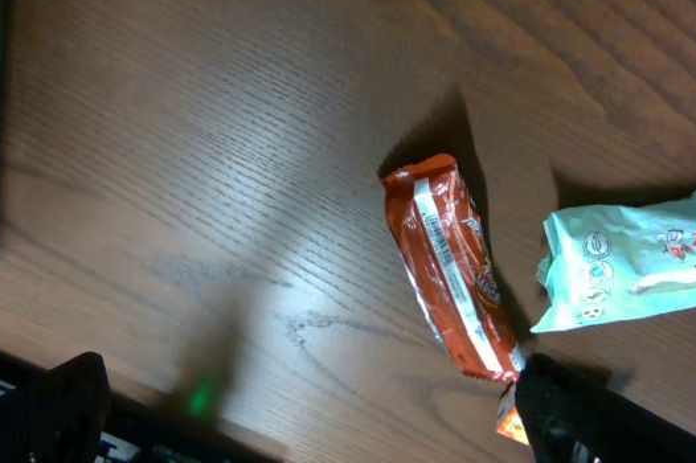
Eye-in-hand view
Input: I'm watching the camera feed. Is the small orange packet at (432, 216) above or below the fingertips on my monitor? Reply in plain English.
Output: The small orange packet at (432, 216) appears above the fingertips in the 2D image.
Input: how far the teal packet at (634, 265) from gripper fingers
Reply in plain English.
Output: Distance is 20.2cm.
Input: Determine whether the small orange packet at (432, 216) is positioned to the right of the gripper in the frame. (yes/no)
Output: Yes
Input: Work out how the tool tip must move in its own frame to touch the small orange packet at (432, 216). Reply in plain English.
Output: It's 6.7cm right, 2.6cm down and 14.1cm forward.
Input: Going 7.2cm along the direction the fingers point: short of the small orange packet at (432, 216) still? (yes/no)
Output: Yes
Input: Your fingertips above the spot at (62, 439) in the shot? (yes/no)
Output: Yes.
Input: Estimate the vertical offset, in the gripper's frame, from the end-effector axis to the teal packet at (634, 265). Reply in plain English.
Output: The gripper should go 4.0cm down.
